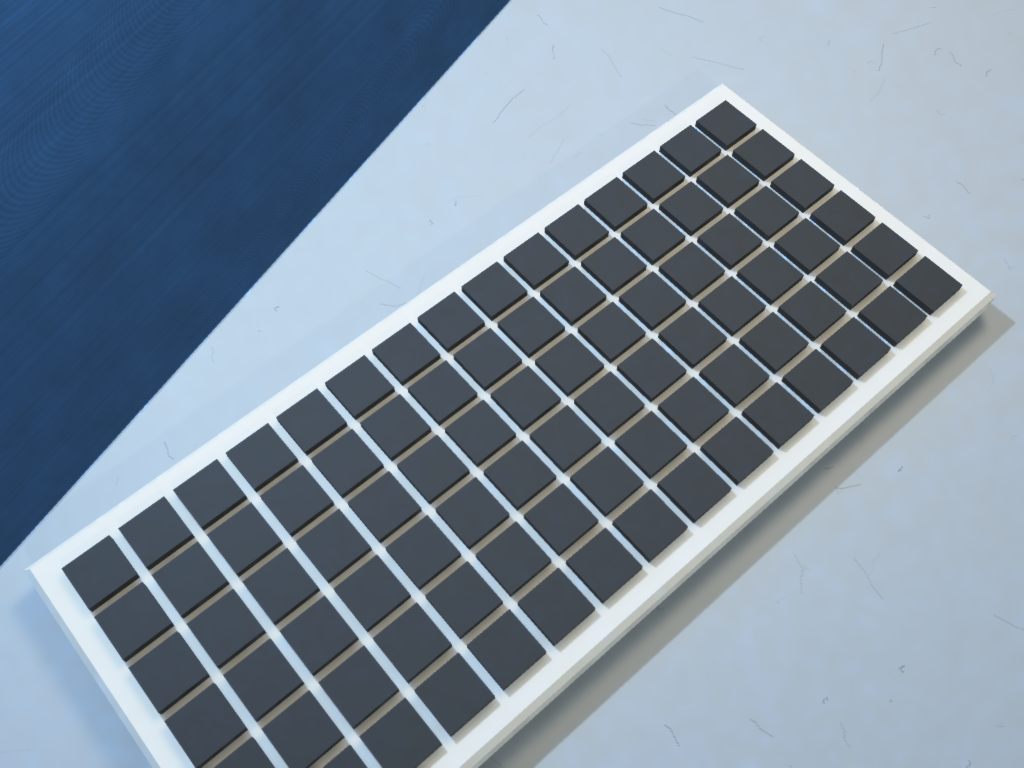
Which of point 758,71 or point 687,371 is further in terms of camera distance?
point 758,71

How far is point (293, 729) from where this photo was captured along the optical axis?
0.276 meters

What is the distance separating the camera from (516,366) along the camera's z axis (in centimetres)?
33.1

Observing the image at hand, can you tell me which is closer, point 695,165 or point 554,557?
point 554,557

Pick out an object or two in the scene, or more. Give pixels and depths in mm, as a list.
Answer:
- keyboard (507,462): 313 mm

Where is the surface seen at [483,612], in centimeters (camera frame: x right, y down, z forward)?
(-0.8, 6.6, 29.1)

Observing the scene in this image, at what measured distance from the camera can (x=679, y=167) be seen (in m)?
0.371

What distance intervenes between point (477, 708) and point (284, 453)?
9.8cm

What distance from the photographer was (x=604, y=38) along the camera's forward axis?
423mm

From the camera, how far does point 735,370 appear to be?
32.9 centimetres

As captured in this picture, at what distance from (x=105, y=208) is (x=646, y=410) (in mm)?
483

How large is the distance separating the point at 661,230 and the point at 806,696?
16.1cm

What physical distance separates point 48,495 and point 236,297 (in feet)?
0.720

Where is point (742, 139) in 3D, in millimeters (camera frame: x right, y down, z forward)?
(86, -92, 379)

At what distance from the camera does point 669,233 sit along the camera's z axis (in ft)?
1.163

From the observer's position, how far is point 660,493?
0.311 meters

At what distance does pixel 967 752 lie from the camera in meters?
0.289

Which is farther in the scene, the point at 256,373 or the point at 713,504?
the point at 256,373
